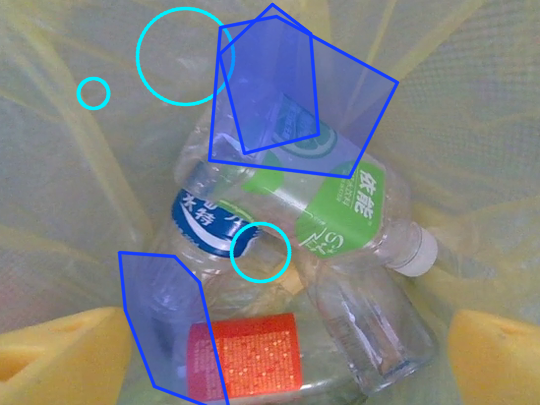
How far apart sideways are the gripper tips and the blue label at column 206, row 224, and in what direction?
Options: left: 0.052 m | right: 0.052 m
left: 0.052 m
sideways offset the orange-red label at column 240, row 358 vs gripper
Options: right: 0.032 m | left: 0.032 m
left: 0.032 m
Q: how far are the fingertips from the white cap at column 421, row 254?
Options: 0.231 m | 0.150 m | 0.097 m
0.150 m
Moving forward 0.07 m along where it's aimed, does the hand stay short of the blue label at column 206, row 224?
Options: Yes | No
Yes
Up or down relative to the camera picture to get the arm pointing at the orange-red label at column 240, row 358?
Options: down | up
down
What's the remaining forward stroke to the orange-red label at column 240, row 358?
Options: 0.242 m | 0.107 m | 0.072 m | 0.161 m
0.107 m
